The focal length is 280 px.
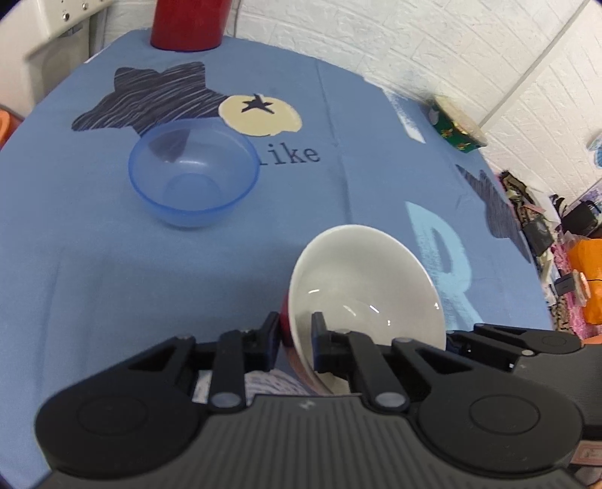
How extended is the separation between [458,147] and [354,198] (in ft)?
1.27

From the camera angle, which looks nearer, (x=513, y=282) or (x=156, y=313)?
(x=156, y=313)

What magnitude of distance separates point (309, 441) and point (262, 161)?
264 millimetres

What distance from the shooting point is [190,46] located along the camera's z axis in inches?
13.36

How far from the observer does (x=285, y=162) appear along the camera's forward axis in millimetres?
284

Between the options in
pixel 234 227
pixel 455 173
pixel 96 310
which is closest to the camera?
pixel 96 310

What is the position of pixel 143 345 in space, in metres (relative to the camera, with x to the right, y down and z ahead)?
(-0.110, 0.063, 0.153)

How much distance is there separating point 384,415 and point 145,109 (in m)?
0.34

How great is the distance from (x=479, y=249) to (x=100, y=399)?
0.43 m

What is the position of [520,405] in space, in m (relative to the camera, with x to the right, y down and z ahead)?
(0.052, 0.038, 0.047)

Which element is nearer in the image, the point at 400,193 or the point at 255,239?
the point at 255,239

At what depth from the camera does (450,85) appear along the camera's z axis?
52.9 cm

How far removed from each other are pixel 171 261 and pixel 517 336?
0.25 metres

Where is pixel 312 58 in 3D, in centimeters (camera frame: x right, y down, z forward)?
(0.2, -38.9, 47.4)

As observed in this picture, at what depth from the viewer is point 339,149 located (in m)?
0.33

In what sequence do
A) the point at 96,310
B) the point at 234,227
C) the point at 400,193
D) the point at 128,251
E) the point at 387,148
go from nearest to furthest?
the point at 96,310, the point at 128,251, the point at 234,227, the point at 400,193, the point at 387,148

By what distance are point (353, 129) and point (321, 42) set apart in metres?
0.27

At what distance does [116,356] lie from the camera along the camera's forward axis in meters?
0.14

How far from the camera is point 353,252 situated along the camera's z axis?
0.17 m

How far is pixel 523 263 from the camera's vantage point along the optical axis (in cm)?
41.0

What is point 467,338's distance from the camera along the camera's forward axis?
6.01 inches

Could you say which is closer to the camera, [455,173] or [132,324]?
[132,324]

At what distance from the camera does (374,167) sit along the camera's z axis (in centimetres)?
34.3
